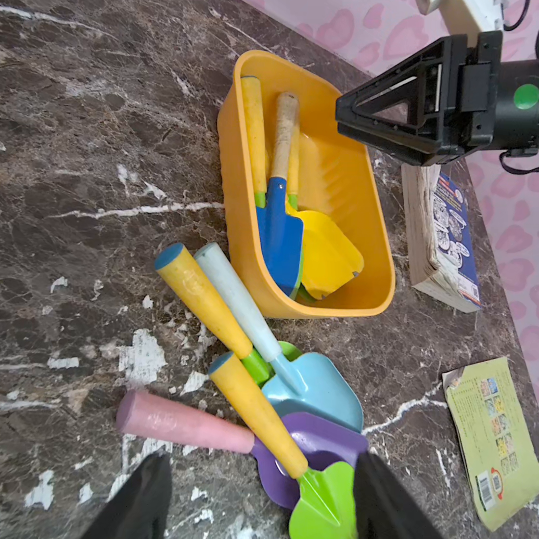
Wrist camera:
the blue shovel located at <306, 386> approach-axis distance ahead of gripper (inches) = 6.6
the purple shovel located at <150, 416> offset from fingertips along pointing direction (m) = 0.100
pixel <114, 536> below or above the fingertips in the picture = below
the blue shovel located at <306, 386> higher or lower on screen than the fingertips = higher
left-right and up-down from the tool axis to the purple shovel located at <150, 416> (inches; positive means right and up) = (-2.8, -3.6)
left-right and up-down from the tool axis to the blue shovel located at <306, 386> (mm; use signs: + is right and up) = (+38, -130)
